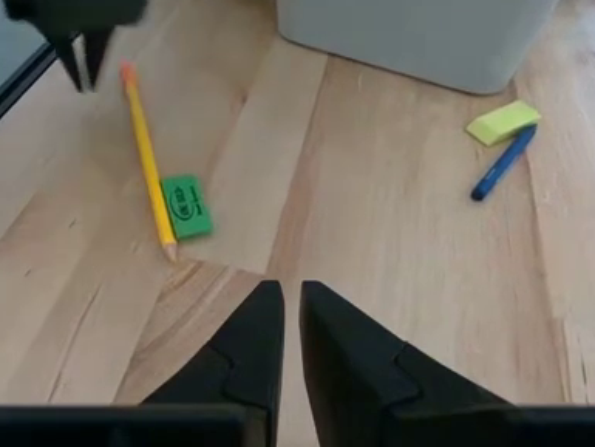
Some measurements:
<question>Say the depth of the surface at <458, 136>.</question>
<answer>The camera is 0.336 m from the surface at <458, 136>.</answer>
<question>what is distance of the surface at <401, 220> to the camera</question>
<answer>That's 0.284 m.</answer>
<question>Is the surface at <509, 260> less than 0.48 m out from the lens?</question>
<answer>yes</answer>
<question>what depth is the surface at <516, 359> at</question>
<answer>Depth: 0.235 m.</answer>
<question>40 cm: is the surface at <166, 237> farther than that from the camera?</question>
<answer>no</answer>
